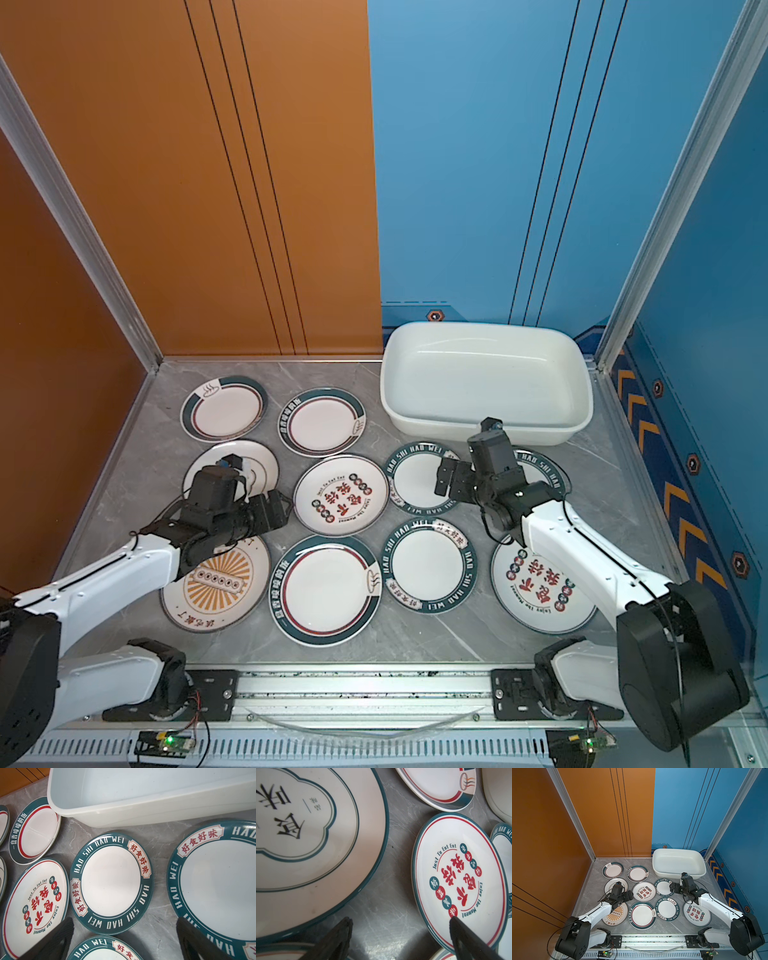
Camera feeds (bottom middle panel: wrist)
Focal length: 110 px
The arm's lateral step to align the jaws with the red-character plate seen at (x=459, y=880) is 101 mm right.
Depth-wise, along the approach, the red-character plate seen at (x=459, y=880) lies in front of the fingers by 94 mm.
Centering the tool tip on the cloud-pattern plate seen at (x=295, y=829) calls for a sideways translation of 101 mm left.
